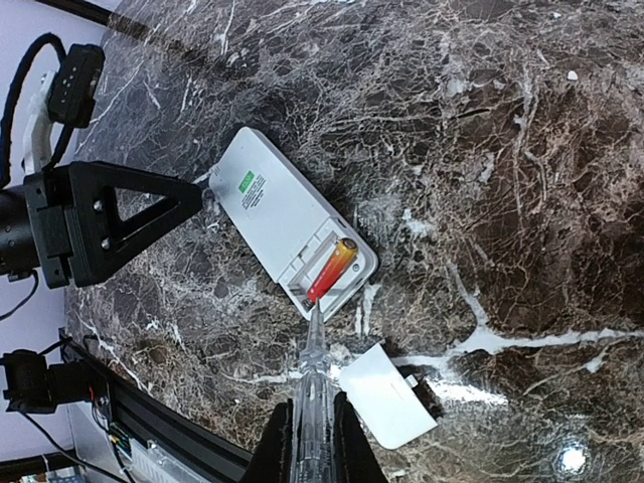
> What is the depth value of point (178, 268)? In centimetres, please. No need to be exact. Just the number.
29
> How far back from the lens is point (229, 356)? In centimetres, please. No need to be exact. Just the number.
25
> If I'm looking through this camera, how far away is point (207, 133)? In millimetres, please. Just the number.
284
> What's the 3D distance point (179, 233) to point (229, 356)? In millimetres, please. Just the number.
121
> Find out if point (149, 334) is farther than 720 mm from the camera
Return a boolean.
False
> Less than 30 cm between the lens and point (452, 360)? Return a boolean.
True
